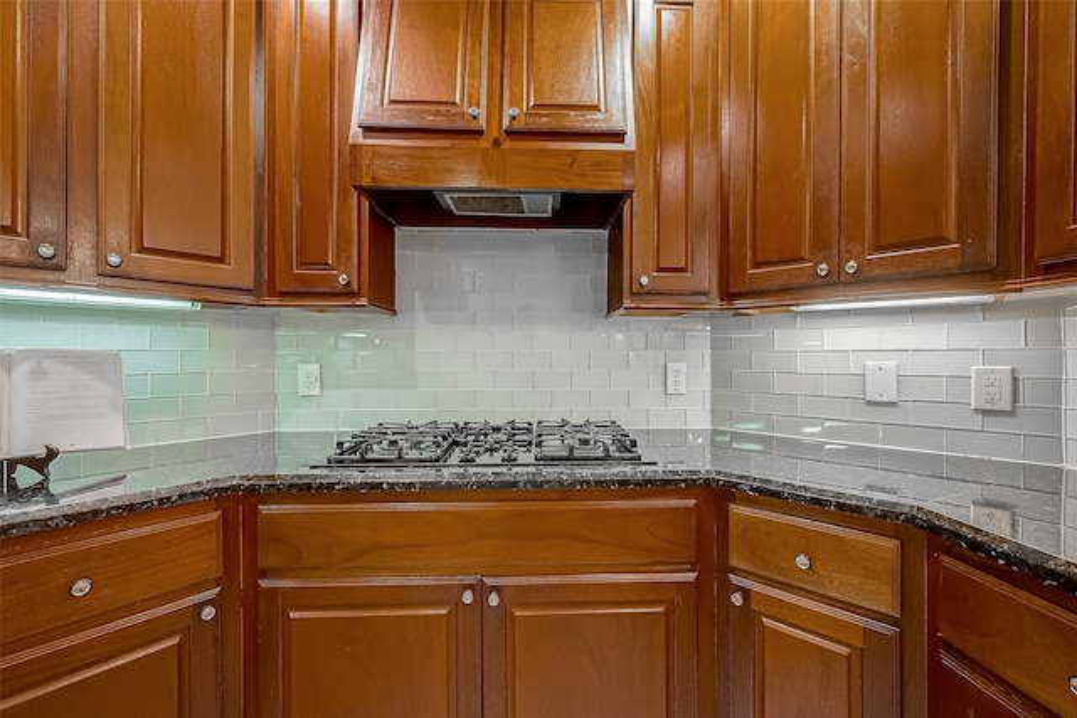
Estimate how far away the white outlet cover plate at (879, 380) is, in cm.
162.4
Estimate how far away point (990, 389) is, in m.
1.409
